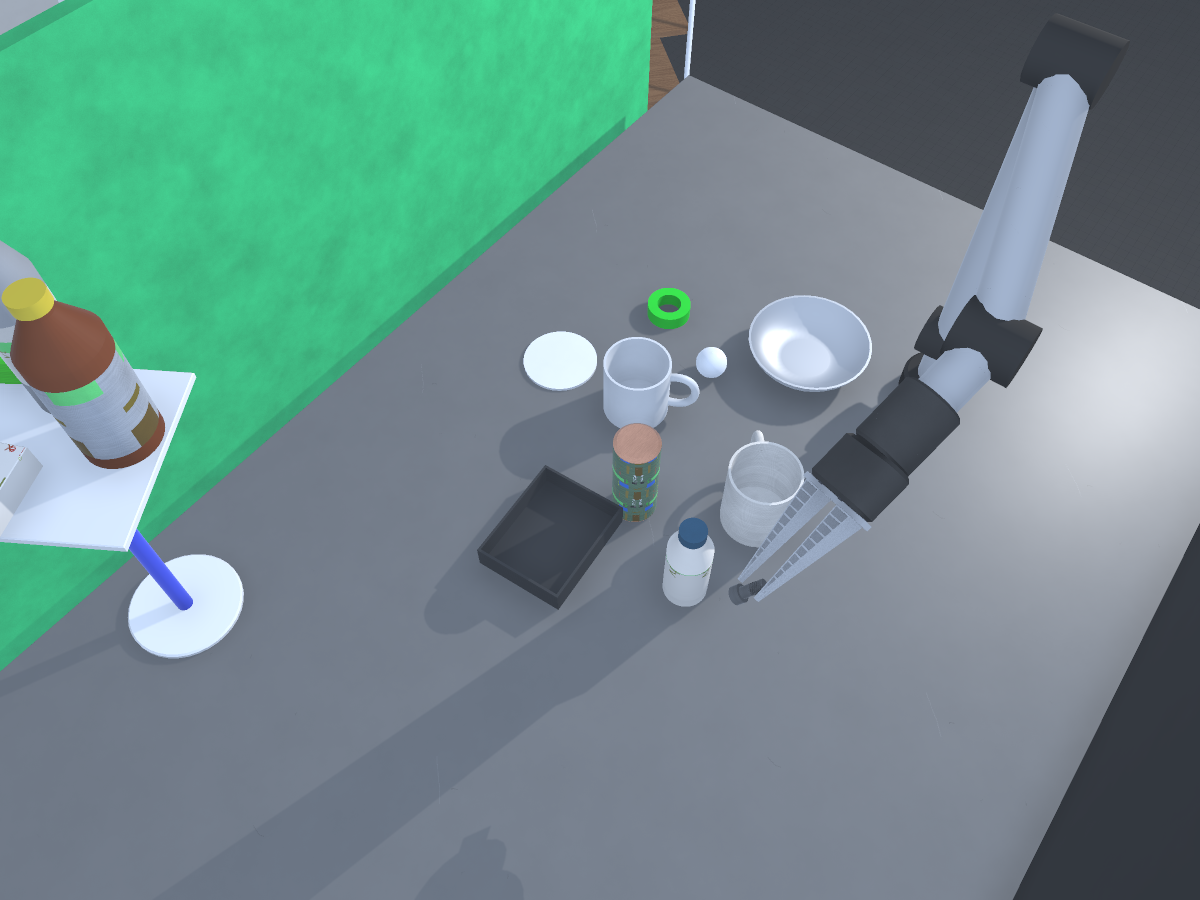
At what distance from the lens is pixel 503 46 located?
4.443ft

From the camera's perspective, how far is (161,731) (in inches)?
40.68

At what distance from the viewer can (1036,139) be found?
0.86m

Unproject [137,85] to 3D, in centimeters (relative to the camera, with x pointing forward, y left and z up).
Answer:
(94.2, 43.8, 34.5)

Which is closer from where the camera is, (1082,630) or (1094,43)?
(1094,43)

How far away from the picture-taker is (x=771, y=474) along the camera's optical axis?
3.818ft

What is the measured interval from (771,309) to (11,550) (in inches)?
37.57

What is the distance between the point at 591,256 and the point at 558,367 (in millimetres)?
208

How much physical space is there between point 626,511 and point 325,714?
0.39m

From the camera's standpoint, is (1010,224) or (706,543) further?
(706,543)

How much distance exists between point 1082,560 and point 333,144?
1003mm

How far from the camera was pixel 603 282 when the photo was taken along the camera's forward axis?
1.38 m

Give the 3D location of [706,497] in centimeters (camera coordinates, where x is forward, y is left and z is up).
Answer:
(119.0, -12.7, -5.7)

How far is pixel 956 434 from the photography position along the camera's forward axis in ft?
4.07

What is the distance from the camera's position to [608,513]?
3.843ft

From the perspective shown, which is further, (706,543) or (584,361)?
(584,361)

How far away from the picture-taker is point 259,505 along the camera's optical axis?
1.19 m
